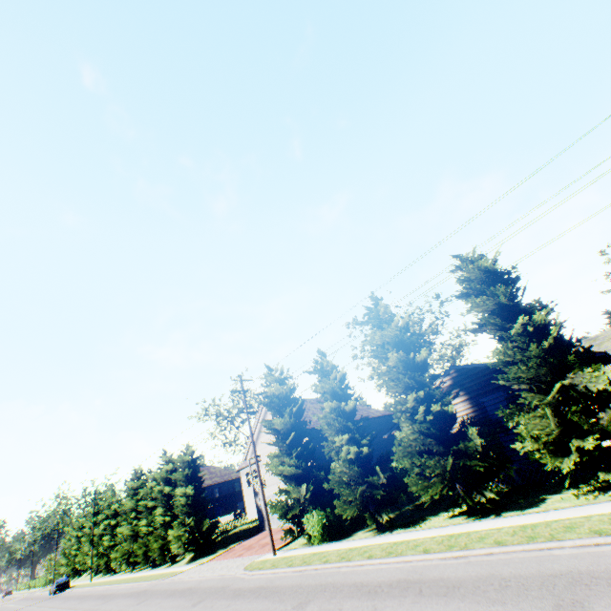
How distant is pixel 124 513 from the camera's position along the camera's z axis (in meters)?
45.2

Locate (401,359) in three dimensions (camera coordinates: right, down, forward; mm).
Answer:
(5378, 3024, 17125)

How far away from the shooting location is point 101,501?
52062 mm

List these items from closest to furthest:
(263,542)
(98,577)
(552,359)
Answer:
1. (552,359)
2. (263,542)
3. (98,577)

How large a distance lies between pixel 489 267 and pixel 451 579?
1175 centimetres

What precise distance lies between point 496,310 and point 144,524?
4590cm

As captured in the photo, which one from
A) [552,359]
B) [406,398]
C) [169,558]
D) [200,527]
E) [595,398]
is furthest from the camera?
[169,558]

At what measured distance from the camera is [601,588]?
5.99 metres

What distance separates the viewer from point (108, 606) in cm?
2123

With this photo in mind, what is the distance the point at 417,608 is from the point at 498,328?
1076cm

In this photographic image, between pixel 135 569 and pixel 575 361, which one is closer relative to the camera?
pixel 575 361

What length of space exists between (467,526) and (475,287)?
1000 centimetres

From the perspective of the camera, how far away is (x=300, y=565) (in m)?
14.7

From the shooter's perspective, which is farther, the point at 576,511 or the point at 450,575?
the point at 576,511

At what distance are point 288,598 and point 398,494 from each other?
25.2 ft

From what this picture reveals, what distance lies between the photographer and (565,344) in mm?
11906

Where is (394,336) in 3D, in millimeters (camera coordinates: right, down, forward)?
(4903, 1704, 16781)

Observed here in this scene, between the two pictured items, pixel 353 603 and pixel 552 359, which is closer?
pixel 353 603

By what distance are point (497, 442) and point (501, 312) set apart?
25.5ft

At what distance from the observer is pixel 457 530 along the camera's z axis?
1203 centimetres

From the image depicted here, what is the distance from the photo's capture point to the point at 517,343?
44.3 ft

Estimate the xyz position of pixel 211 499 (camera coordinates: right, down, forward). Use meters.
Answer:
(-19.05, 39.35, 61.88)

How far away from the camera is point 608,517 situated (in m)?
8.66
